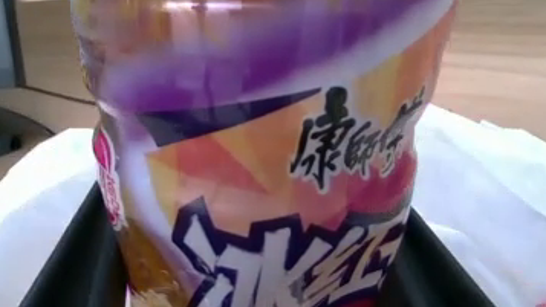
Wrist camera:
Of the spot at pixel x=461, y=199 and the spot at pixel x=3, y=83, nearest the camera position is the spot at pixel x=461, y=199.
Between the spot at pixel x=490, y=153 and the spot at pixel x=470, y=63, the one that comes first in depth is the spot at pixel x=490, y=153.
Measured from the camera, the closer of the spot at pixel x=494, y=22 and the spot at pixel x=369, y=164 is the spot at pixel x=369, y=164.
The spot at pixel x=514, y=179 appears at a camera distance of 0.231 m.
